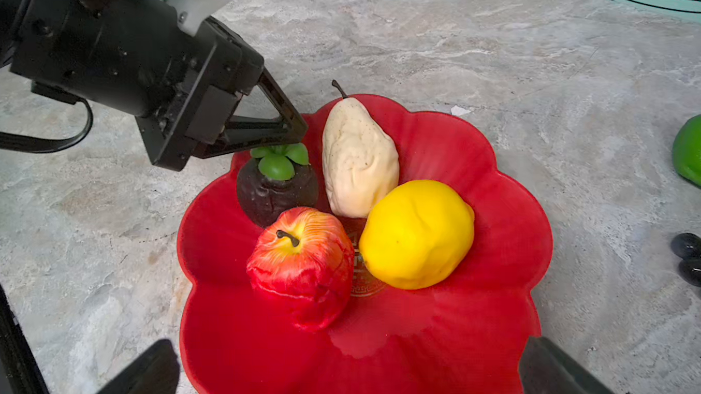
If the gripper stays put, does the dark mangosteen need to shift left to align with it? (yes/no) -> No.
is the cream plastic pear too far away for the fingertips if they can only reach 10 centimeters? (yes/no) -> Yes.
